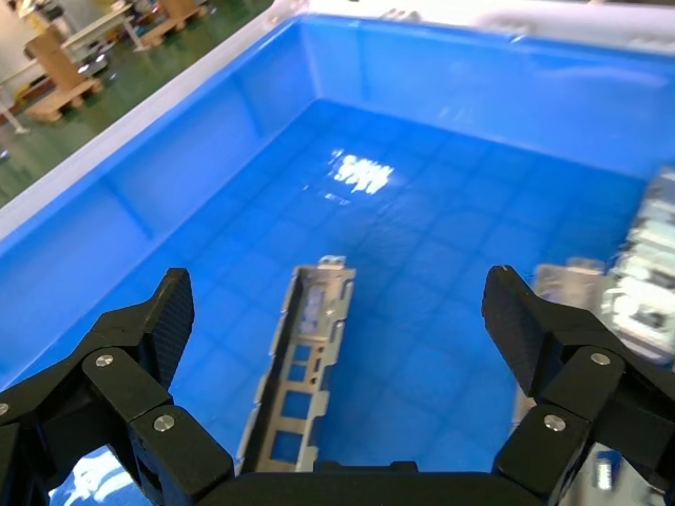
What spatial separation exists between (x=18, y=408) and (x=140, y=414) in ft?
0.089

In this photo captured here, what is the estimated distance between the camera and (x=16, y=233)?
0.804 ft

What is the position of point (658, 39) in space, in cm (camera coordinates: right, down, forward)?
(24.5, -16.3, 36.5)

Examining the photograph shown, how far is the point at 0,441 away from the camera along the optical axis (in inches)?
3.07

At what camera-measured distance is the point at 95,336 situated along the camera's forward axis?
0.368 feet

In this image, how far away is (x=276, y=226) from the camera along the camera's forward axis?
0.312 meters

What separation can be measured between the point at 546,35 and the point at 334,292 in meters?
0.321

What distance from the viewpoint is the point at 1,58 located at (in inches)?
126.27

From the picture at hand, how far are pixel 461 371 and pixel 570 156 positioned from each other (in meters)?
0.167

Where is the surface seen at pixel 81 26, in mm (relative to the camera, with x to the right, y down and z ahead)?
(-1977, -1749, 3423)

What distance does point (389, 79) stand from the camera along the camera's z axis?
34.9cm

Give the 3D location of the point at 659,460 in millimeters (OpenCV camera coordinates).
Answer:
(68, 44, 100)

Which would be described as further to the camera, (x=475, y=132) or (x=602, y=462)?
(x=475, y=132)

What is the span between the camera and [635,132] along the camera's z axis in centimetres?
27.1

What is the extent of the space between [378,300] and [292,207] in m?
0.100

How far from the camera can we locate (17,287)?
251 millimetres

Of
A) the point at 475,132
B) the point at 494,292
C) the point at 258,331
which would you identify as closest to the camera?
the point at 494,292

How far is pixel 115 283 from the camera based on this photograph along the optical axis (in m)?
0.301

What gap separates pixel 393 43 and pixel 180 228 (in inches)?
7.89

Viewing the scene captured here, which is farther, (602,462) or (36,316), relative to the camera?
(36,316)

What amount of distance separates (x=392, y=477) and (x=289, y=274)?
0.711 feet

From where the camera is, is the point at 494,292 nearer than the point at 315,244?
Yes

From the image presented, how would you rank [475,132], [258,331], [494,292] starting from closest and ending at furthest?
[494,292] → [258,331] → [475,132]
